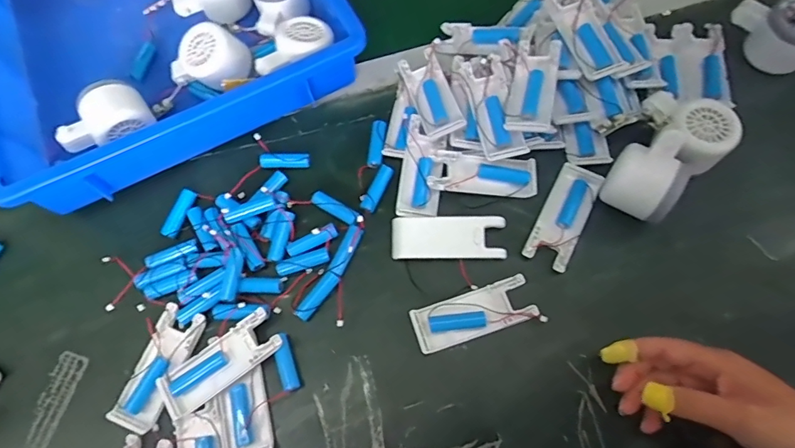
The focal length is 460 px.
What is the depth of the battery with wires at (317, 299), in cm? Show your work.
Endpoints: (334, 273), (299, 318)
Physical size: about 5.4 cm
Size in pixels = sqrt((334 - 299)^2 + (318 - 273)^2) = 57 px
Distance = focal length * physical size / size in pixels = 460 * 5.4 / 57 = 43.6 cm
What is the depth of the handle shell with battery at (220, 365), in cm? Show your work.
Endpoints: (168, 412), (278, 333)
Physical size: about 11.9 cm
Size in pixels = sqrt((278 - 168)^2 + (412 - 333)^2) = 135 px
Distance = focal length * physical size / size in pixels = 460 * 11.9 / 135 = 40.5 cm
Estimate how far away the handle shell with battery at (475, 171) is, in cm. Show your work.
Endpoints: (429, 177), (537, 187)
Physical size: about 10.7 cm
Size in pixels = sqrt((537 - 429)^2 + (187 - 177)^2) = 108 px
Distance = focal length * physical size / size in pixels = 460 * 10.7 / 108 = 45.6 cm
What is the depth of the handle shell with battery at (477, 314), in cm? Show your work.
Endpoints: (419, 346), (536, 306)
Physical size: about 11.1 cm
Size in pixels = sqrt((536 - 419)^2 + (346 - 306)^2) = 124 px
Distance = focal length * physical size / size in pixels = 460 * 11.1 / 124 = 41.2 cm
